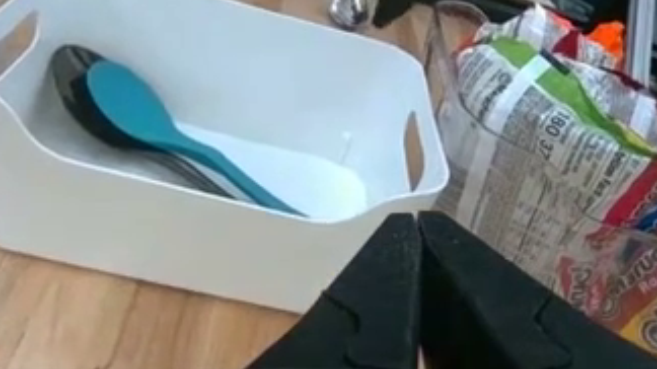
The surface at <151, 238> is at a depth of 28.1 centimetres.
The camera depth at the white tray near <197, 90> is 38.7 centimetres.
The direct distance between the surface at <301, 96> and the white tray near <197, 90> works out to 6.1 centimetres.
Along the camera's viewing axis, the surface at <78, 270> is 29.6 centimetres out.
Relative to the camera, the surface at <402, 118> sits at a depth of 35.1 centimetres.
